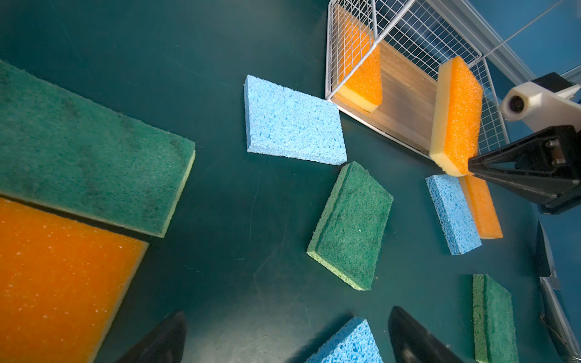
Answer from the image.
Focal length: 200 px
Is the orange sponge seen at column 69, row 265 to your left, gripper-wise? Yes.
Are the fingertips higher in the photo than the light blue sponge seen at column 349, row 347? Yes.
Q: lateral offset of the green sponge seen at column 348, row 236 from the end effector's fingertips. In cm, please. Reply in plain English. In the left-right direction, the green sponge seen at column 348, row 236 is displaced from the claw by 5.9 cm to the right.
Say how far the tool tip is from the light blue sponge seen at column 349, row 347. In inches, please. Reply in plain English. The gap from the gripper tips to the light blue sponge seen at column 349, row 347 is around 4.9 in.
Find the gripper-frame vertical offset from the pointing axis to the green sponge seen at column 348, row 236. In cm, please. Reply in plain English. For the arm to point straight at the green sponge seen at column 348, row 236, its up/down shift in the end effector's frame is 3.9 cm down.
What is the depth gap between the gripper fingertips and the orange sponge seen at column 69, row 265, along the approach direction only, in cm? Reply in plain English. For the fingertips to be even with the orange sponge seen at column 69, row 265, the arm must advance 2.0 cm.
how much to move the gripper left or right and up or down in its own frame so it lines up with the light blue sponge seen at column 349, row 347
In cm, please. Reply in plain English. To center the light blue sponge seen at column 349, row 347 on the tool axis, the gripper moves 5.4 cm to the right and 10.5 cm down.
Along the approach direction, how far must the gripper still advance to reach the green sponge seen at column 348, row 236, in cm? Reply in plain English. The along-axis distance from the fingertips to the green sponge seen at column 348, row 236 works out to 9.7 cm.
